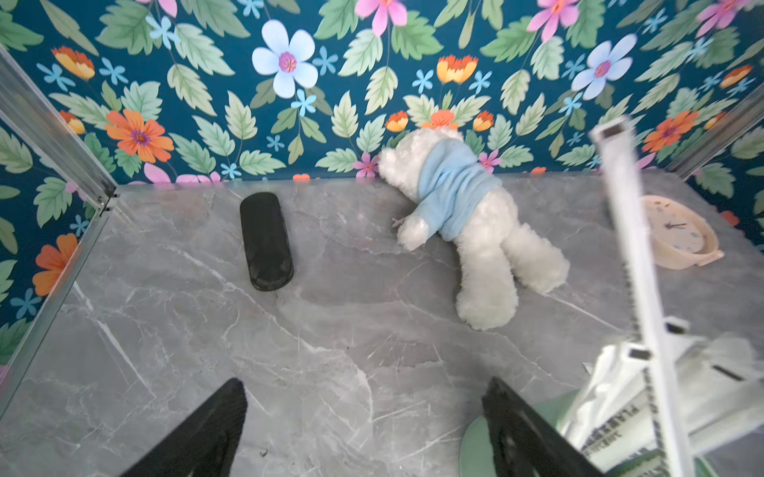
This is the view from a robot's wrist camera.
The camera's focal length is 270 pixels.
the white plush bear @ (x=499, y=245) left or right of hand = Right.
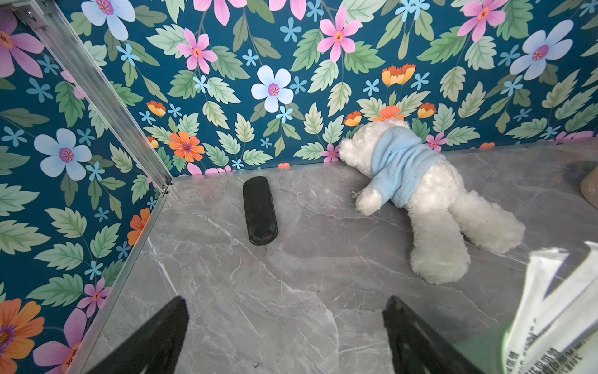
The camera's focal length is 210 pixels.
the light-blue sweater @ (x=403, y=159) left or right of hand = Right.
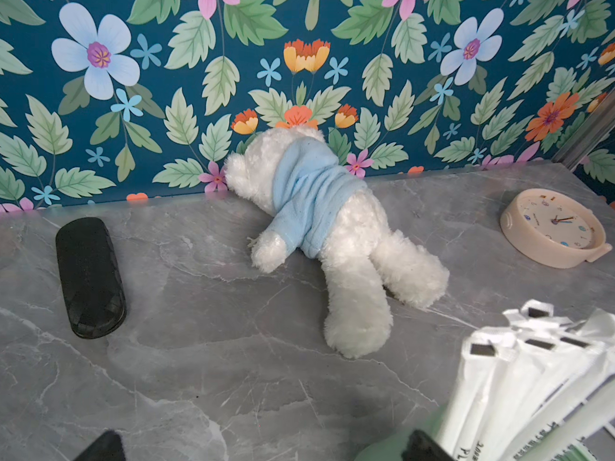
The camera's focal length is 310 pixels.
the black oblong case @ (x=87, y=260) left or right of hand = Left.
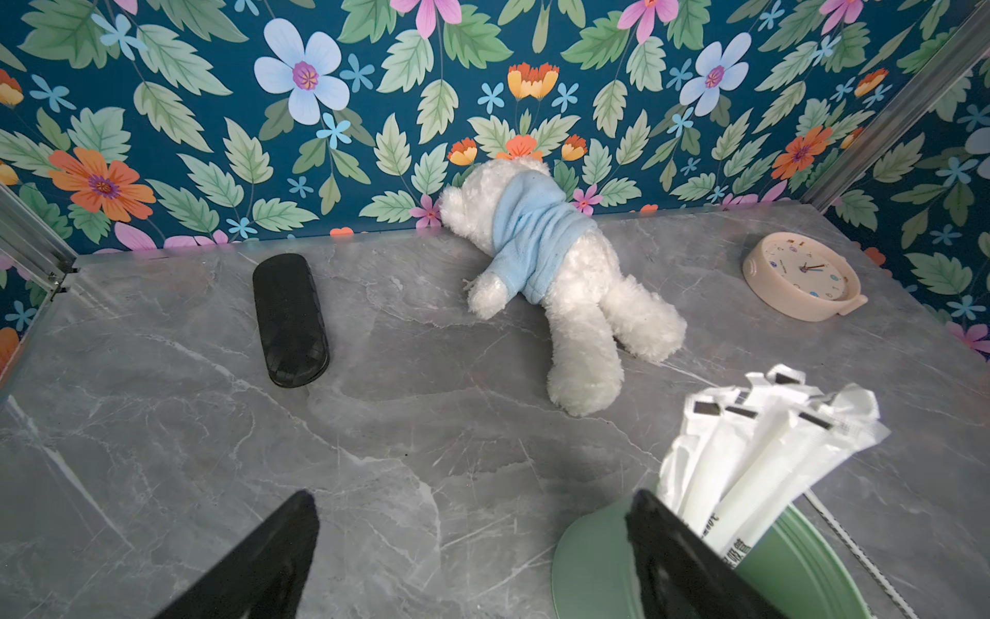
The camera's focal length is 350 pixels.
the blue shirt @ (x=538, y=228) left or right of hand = Right.
